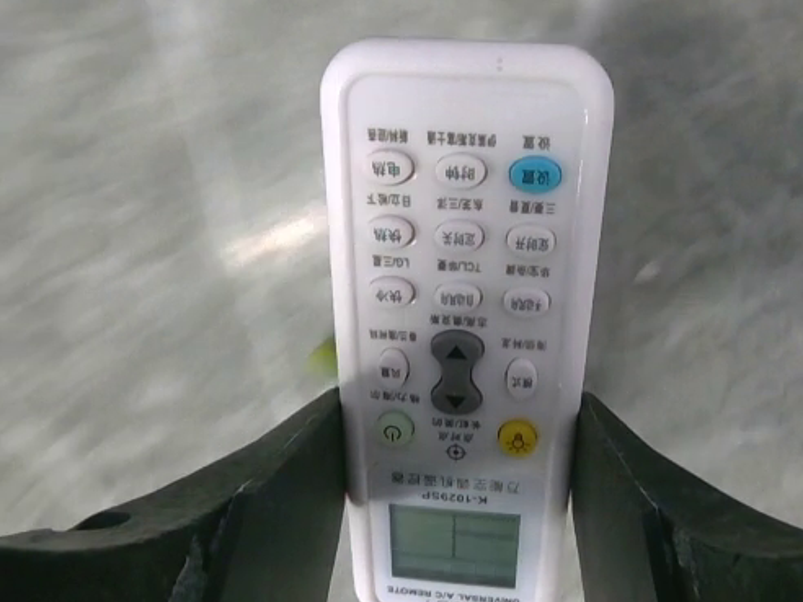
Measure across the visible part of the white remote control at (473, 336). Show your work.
True size: about 4.8 cm
Endpoints: (336, 330), (586, 341)
Size in the image = sqrt((586 - 336)^2 + (341 - 330)^2) = 250 px
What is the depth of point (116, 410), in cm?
24.2
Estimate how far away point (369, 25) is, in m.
0.173
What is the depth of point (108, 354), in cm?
23.4
